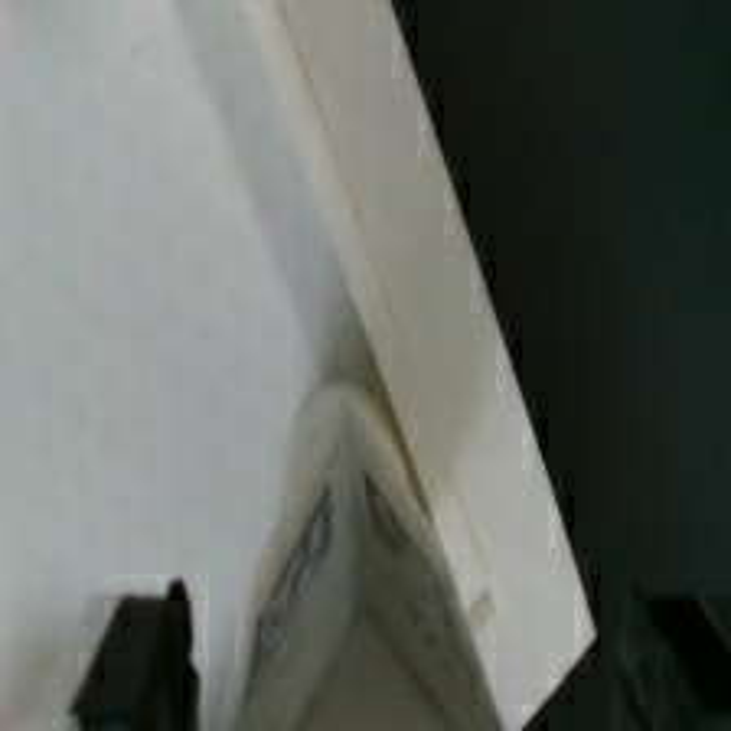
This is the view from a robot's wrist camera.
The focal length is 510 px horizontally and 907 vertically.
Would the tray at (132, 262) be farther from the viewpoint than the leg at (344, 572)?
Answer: Yes.
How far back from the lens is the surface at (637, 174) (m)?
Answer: 0.148 metres.
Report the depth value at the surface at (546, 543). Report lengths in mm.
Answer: 126 millimetres.
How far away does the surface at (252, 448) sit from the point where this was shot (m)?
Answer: 0.141 metres.
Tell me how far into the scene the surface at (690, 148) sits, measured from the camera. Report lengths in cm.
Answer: 14.8 centimetres.
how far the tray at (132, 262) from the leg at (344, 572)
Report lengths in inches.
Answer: 3.7 inches.
